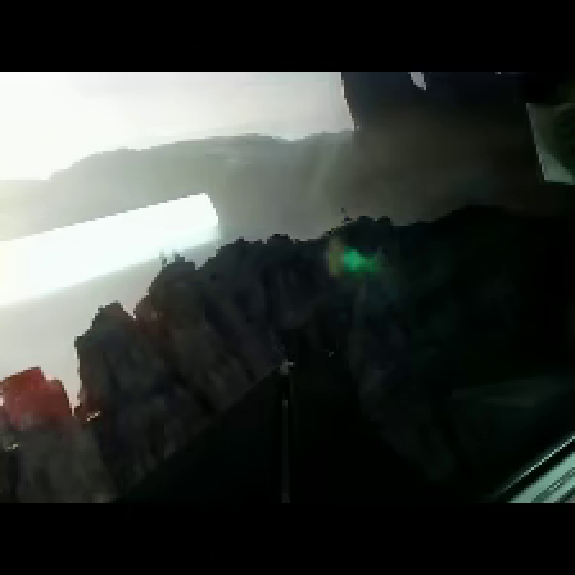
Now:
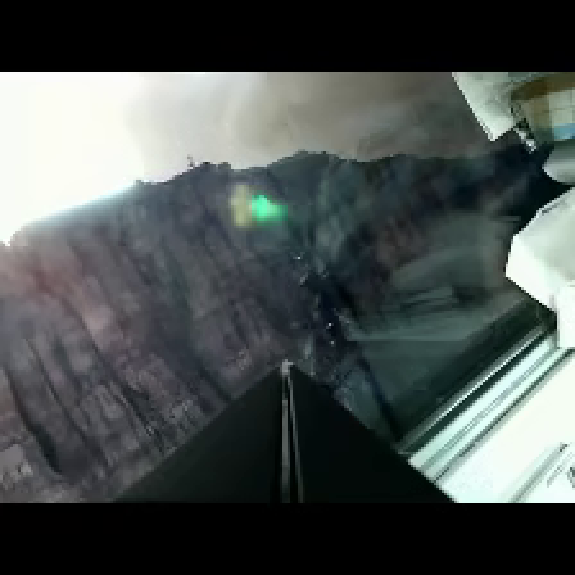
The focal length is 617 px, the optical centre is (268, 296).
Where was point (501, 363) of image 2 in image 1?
out of view
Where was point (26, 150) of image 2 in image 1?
[148, 207]
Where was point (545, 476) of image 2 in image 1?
out of view
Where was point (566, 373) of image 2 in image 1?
out of view
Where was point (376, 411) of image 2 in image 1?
[460, 463]
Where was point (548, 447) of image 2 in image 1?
out of view
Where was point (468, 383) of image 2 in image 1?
[556, 442]
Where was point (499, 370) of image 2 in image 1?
out of view
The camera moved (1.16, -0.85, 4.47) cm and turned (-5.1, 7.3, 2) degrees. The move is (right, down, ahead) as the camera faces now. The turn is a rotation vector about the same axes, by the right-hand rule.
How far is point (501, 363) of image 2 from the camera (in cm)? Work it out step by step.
Same point in image 1: out of view, so can't triangulate
Depth by eye: about 78.3 cm
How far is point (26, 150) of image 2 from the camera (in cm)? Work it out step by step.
Same point in image 1: (148, 207)
Lens distortion: small
Corrected for the turn = (148, 207) rotated by (5.1, -7.3, -2) degrees = (57, 152)
Parallax in x = 57 - 26 = 31 px
Pixels from centre = 57 - 268 = -211 px
Depth = (focal length * move right - pixels from centre * move ahead) / parallax = (617 * 1.16 - (-211) * 4.47) / 31 = (715.72 - (-943.17)) / 31 = 1658.89 / 31 = 53.5 cm
